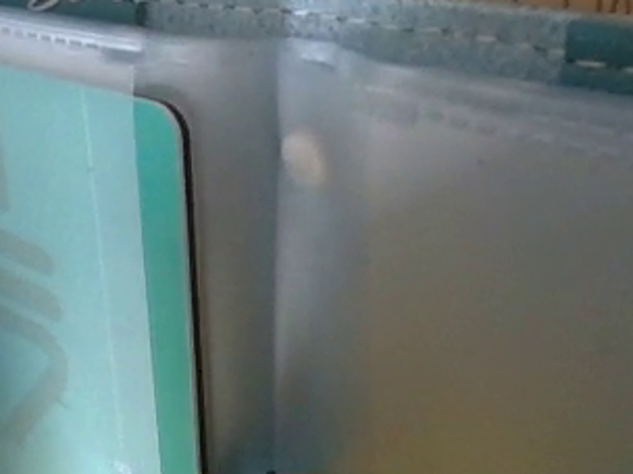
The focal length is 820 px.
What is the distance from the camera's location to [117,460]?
0.097 meters

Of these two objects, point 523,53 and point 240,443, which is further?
point 240,443

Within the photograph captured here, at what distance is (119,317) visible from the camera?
0.282 ft

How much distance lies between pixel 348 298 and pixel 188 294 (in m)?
0.016

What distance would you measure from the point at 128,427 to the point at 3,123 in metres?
0.037

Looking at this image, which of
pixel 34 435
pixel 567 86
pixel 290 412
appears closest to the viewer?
pixel 567 86

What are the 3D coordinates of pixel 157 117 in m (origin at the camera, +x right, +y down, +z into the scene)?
(-0.014, -0.011, 0.072)

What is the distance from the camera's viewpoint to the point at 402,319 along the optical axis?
7.1cm

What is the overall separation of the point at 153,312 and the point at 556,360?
40 millimetres

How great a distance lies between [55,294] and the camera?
0.091 metres

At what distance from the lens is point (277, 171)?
0.074 meters

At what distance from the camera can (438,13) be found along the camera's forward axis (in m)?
0.064

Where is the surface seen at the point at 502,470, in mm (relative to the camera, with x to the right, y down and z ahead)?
(16, 20, 72)

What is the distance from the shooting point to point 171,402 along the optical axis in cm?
8.7

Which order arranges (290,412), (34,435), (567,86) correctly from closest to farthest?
1. (567,86)
2. (290,412)
3. (34,435)

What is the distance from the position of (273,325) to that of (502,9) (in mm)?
37

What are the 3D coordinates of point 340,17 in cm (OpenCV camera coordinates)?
(0.2, -1.8, 6.8)

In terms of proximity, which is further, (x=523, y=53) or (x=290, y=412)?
(x=290, y=412)

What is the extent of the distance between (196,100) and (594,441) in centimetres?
4.3

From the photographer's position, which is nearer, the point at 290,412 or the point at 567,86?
the point at 567,86

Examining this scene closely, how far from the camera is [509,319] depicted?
0.065 m

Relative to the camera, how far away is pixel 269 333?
82 mm

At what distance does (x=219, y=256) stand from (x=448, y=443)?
0.089 ft
